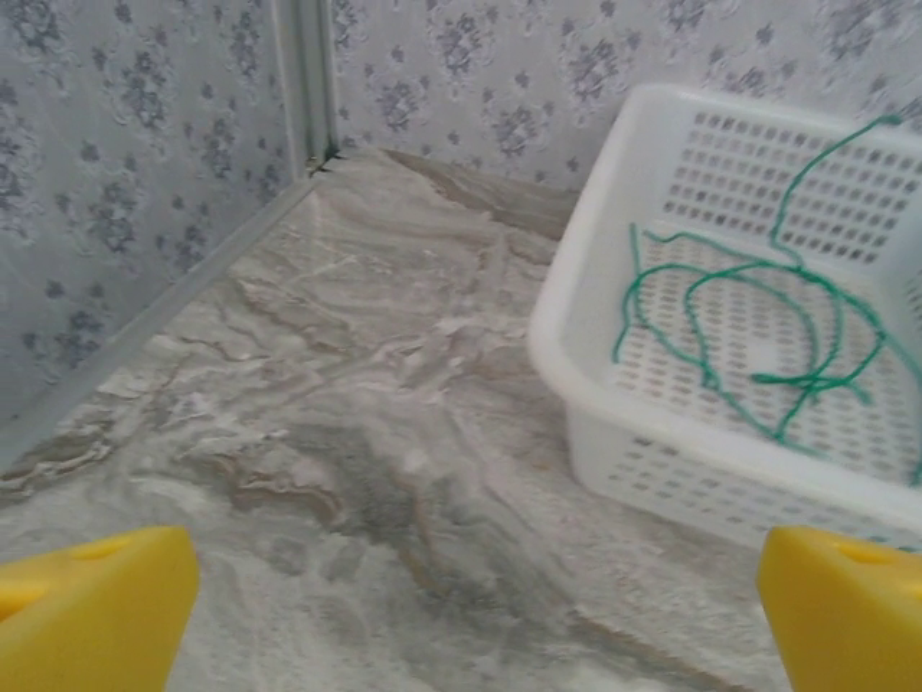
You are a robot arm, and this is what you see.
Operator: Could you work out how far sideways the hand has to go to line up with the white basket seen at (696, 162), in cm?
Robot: right by 17.6 cm
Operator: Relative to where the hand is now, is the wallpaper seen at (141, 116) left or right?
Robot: left
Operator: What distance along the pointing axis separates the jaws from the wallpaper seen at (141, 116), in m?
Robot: roughly 0.329 m
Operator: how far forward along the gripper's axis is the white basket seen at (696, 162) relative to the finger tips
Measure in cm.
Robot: roughly 40.1 cm
